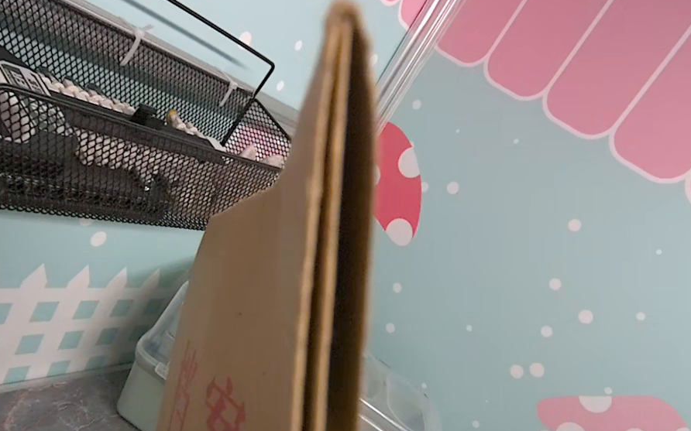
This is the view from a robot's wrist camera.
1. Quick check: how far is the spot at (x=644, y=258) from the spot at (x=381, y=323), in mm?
381mm
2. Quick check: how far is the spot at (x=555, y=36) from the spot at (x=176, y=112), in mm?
565mm
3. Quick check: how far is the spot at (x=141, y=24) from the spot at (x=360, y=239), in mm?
513mm
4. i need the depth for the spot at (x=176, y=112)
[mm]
555mm
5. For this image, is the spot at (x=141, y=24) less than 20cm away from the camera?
No
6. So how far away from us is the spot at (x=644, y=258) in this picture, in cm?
73.2cm
